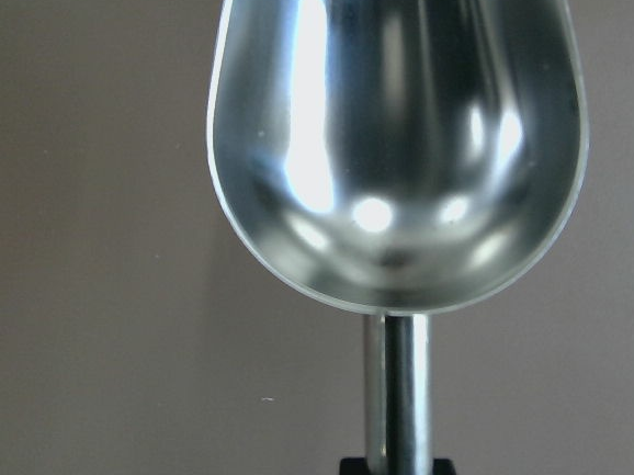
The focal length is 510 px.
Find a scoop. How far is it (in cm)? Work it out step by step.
Position in the image: (398, 123)
Endpoints: (225, 211), (569, 211)
Span in the image = 569 - 225 = 344 px
Physical span: about 8.4 cm
Distance = focal length * physical span / span in the image = 510 * 8.4 / 344 = 12.5 cm
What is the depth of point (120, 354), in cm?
27.7
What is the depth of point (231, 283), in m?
0.273
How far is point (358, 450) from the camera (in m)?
0.278
